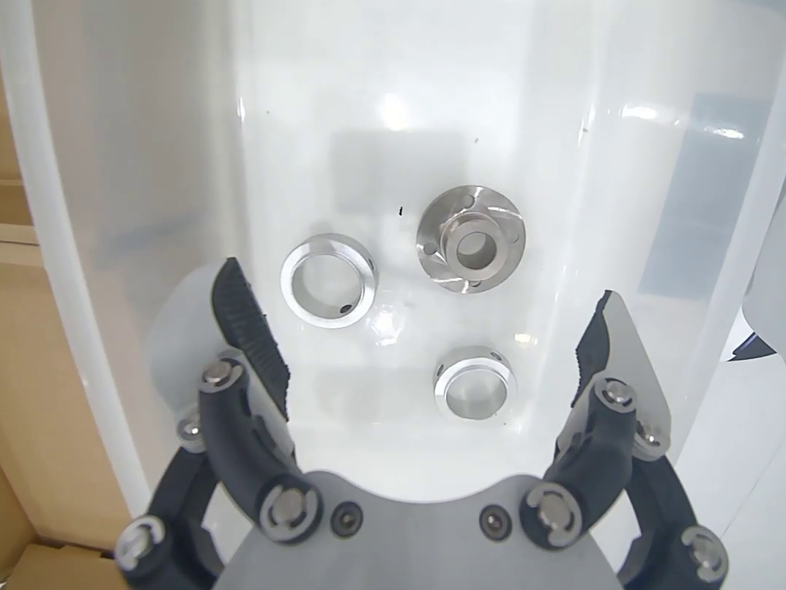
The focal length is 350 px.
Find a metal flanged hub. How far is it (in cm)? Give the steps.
Location: (469, 237)
Edges: (431, 278), (509, 200)
Size in the image = √((509 - 431)² + (278 - 200)²) = 110 px
Real size ≈ 5.6 cm
Distance = focal length · real size / size in the image = 350 · 5.6 / 110 = 17.8 cm
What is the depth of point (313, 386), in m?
0.218
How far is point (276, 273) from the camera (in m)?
0.192
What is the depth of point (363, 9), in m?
0.152
